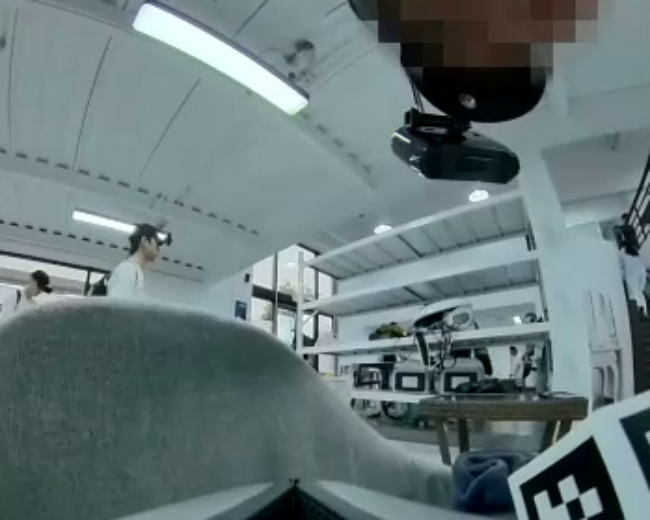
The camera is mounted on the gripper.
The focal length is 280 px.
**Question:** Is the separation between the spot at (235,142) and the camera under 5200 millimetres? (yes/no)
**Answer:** Yes.

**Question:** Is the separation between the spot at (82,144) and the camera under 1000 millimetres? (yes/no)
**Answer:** No.

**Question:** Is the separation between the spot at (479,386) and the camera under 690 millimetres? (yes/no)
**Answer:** No.

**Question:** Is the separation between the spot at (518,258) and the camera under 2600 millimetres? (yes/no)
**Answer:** Yes.

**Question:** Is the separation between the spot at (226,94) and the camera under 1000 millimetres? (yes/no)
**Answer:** No.

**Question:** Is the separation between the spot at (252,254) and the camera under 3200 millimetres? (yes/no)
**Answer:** No.

